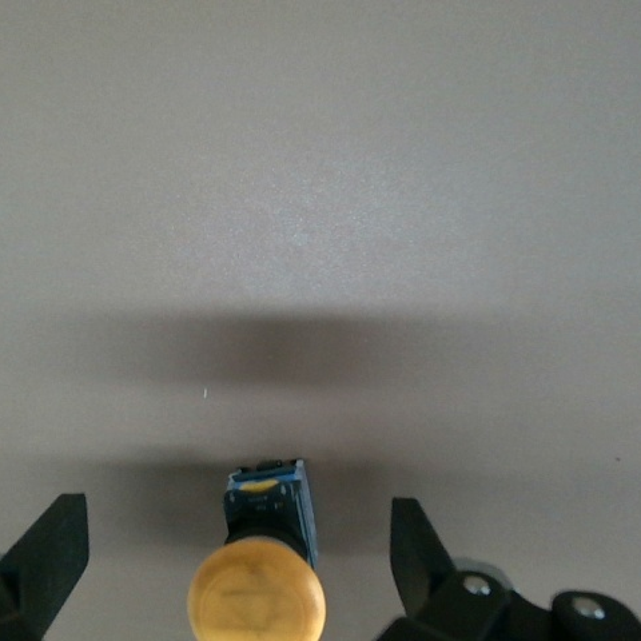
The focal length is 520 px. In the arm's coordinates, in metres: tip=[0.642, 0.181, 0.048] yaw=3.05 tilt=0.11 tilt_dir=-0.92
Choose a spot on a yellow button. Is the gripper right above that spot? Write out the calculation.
Yellow button: pixel (255, 602)
Going straight down, the gripper lands at: (244, 510)
Error right in the picture: about 0.006 m
Error up in the picture: about -0.014 m
Picture right, in the arm's axes = (cos(yaw), sin(yaw)) = (cos(3.05), sin(3.05)) = (-0.996, 0.091)
Picture up, in the arm's axes = (-sin(yaw), cos(yaw)) = (-0.091, -0.996)
Move = error right * picture right + error up * picture up = 0.006 * (-0.996, 0.091) + (-0.014) * (-0.091, -0.996) = (-0.005, 0.014) m
Target = tip + move = (0.642, 0.181) + (-0.005, 0.014) = (0.637, 0.195) m
Distance to move = sqrt((-0.005)^2 + 0.014^2) = 0.015 m
Lined up (within 0.02 m)? 0.015 < 0.02, so yes
